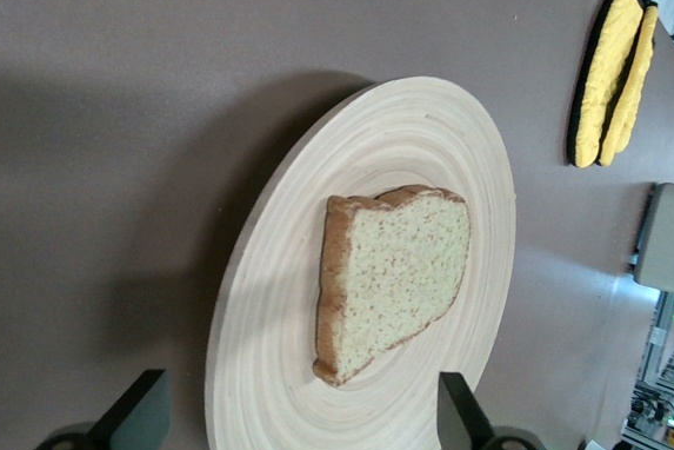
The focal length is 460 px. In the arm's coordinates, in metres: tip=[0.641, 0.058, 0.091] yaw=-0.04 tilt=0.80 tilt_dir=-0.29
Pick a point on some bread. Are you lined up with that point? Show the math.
Bread: at (394, 247)
Spot straight below the gripper: (223, 346)
Offset right in the image ≈ 0.133 m
Offset up in the image ≈ 0.012 m
Image right, in the arm's axes = (cos(yaw), sin(yaw)) = (cos(-0.04), sin(-0.04)) = (0.999, -0.040)
Image up, in the arm's axes = (-sin(yaw), cos(yaw)) = (0.040, 0.999)
Move = offset right * image right + offset up * image up = 0.133 * (0.999, -0.040) + 0.012 * (0.040, 0.999) = (0.133, 0.007) m
New position = tip + move = (0.641, 0.058) + (0.133, 0.007) = (0.774, 0.065) m
Length of the move = sqrt(0.133^2 + 0.007^2) = 0.133 m
Lined up (within 0.02 m)? 0.133 >= 0.02, so no
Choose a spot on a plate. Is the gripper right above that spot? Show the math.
Plate: at (293, 438)
Spot straight below the gripper: (223, 346)
Offset right in the image ≈ 0.055 m
Offset up in the image ≈ -0.096 m
Image right, in the arm's axes = (cos(yaw), sin(yaw)) = (cos(-0.04), sin(-0.04)) = (0.999, -0.040)
Image up, in the arm's axes = (-sin(yaw), cos(yaw)) = (0.040, 0.999)
Move = offset right * image right + offset up * image up = 0.055 * (0.999, -0.040) + (-0.096) * (0.040, 0.999) = (0.051, -0.098) m
New position = tip + move = (0.641, 0.058) + (0.051, -0.098) = (0.692, -0.040) m
Length of the move = sqrt(0.051^2 + (-0.098)^2) = 0.110 m
Lined up (within 0.02 m)? 0.110 >= 0.02, so no
